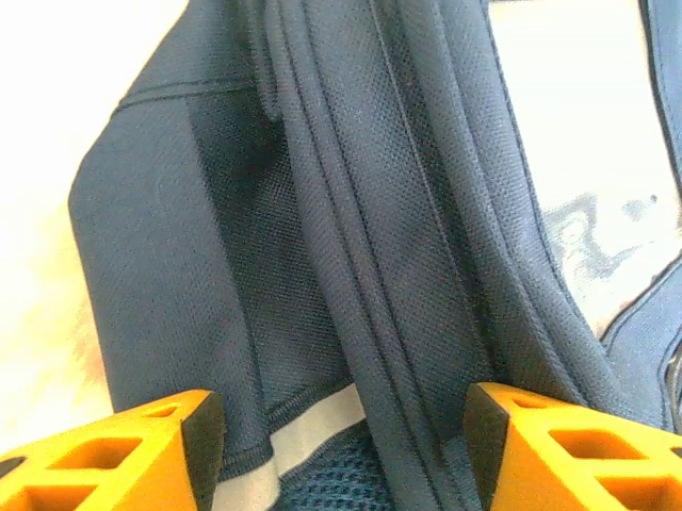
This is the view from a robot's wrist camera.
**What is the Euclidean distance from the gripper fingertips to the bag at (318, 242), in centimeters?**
3.7 cm

